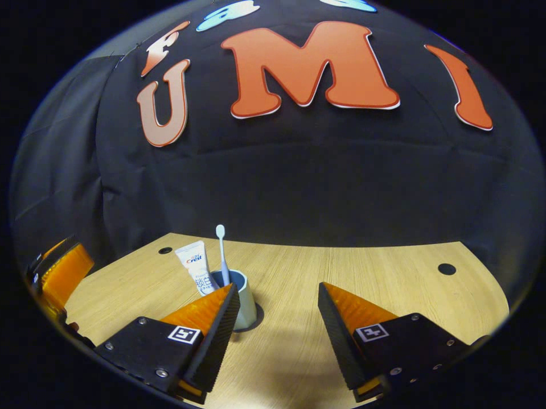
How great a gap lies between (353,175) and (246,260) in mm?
361

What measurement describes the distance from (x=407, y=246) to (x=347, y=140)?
36.9cm

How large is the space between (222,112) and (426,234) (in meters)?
0.639

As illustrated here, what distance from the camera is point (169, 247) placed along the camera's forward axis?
0.555 m

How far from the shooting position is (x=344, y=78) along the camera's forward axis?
0.261 m

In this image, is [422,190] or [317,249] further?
[317,249]

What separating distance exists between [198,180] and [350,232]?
451mm

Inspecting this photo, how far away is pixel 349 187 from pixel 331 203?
0.064 metres

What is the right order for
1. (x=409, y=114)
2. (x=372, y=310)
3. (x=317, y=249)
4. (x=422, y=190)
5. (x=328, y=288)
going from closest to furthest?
(x=372, y=310)
(x=328, y=288)
(x=409, y=114)
(x=422, y=190)
(x=317, y=249)

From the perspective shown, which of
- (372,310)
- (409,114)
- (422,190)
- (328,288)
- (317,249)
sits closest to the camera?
(372,310)

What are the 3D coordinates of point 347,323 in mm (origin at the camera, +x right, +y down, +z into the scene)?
(40, 72, 71)

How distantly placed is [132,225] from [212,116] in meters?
0.608

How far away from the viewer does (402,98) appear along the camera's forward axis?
0.240 meters

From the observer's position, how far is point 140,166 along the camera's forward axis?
530 millimetres

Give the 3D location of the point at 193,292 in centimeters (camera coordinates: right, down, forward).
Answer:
(-17.4, 21.5, 32.7)

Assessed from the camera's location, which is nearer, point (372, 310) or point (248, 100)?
point (372, 310)

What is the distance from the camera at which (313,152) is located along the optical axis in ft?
1.206

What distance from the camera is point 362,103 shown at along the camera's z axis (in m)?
0.278

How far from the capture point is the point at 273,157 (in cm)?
40.1

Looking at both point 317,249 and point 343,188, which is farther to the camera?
point 317,249

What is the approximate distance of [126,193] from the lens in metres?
0.572

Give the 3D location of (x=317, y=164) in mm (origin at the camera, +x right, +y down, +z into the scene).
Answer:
(97, -98, 378)

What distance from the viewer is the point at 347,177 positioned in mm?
370
